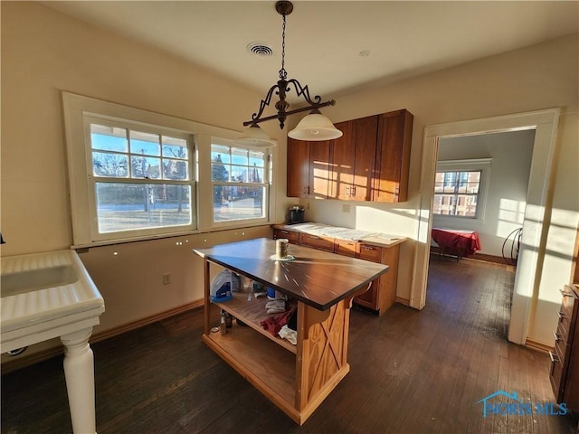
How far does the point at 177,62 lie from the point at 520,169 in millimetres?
6157

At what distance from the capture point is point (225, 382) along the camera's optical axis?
5.97 ft

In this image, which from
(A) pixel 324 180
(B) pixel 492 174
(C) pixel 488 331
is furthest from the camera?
(B) pixel 492 174

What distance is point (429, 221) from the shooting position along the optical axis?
2838 mm

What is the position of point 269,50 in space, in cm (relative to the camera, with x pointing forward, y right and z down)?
(231, -19, -158)

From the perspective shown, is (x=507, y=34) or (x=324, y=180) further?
(x=324, y=180)

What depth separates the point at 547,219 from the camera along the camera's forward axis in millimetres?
2180

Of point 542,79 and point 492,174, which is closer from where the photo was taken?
point 542,79

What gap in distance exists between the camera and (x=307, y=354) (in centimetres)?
150

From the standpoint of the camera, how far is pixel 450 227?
226 inches

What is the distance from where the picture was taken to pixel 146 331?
95.0 inches

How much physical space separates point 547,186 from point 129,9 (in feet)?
12.2

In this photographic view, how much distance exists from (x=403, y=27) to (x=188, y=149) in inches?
92.9

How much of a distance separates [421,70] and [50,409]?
424cm

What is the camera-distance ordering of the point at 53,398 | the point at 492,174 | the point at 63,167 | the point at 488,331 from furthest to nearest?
the point at 492,174 > the point at 488,331 > the point at 63,167 > the point at 53,398

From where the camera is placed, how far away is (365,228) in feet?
11.2

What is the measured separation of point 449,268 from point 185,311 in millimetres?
4583

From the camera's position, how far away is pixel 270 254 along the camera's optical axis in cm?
211

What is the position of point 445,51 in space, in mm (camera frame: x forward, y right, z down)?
(2293, 1466, -1551)

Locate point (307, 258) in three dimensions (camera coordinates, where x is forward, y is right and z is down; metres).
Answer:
(2.01, 0.15, 0.34)

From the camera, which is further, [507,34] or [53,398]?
[507,34]

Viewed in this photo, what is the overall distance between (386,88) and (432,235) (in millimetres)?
3529

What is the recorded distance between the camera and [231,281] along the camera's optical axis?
223 cm
